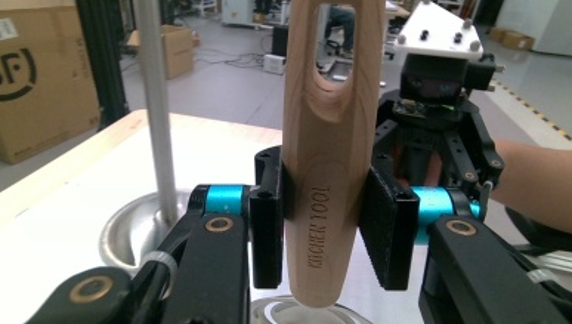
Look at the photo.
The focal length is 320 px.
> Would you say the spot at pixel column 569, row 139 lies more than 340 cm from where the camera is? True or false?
false
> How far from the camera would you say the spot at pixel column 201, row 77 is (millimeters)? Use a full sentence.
The range from the camera to the spot at pixel column 201, row 77 is 2747 mm.
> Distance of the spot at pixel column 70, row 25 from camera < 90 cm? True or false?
false
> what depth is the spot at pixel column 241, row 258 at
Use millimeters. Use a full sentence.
The distance between the lens and the spot at pixel column 241, row 258 is 61 mm.
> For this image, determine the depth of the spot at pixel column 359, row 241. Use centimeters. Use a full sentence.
The depth of the spot at pixel column 359, row 241 is 38.7 cm.
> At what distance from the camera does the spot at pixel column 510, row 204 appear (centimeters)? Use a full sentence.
Looking through the camera, the spot at pixel column 510, row 204 is about 34.0 cm away.
